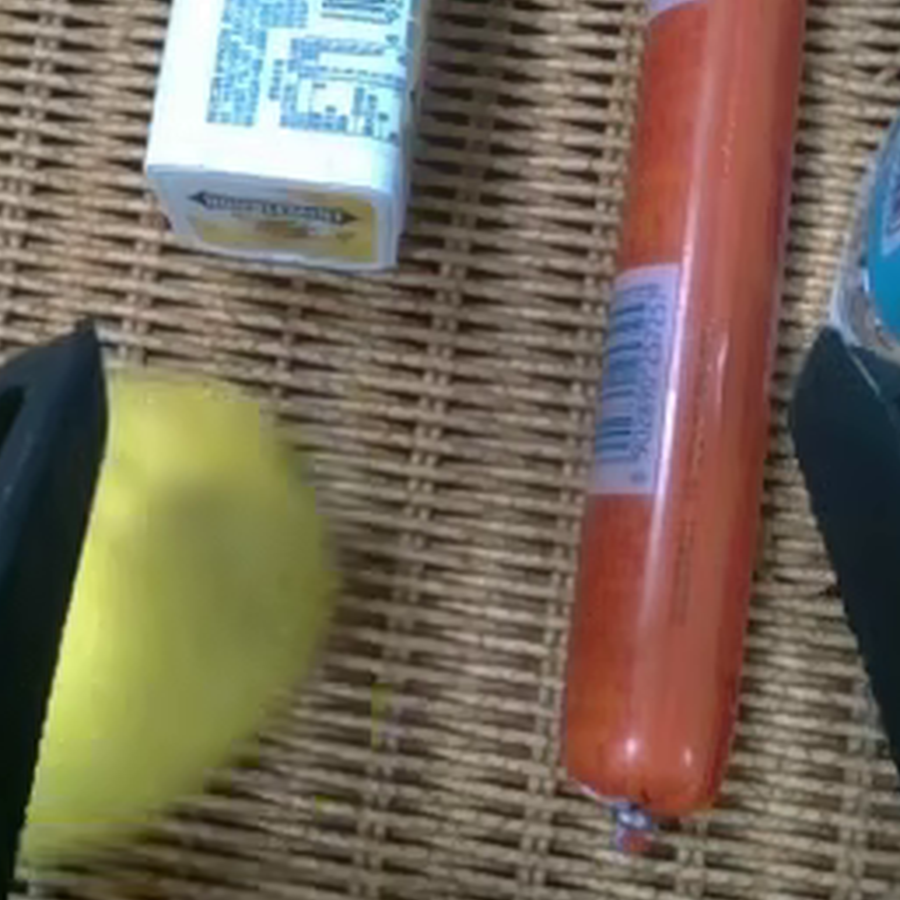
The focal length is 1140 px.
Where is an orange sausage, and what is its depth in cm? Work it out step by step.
Pixel: (670, 523)
Edge pixels: (609, 350), (768, 370)
Size in the image = sqrt((768 - 609)**2 + (370 - 350)**2) = 160 px
Physical size ~ 2.8 cm
Distance from the camera = focal length * physical size / size in the image = 1140 * 2.8 / 160 = 19.9 cm
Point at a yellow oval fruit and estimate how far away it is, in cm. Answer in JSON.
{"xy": [204, 576], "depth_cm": 17.6}
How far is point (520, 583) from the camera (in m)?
0.213
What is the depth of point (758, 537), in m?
0.215
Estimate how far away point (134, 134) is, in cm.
22.9
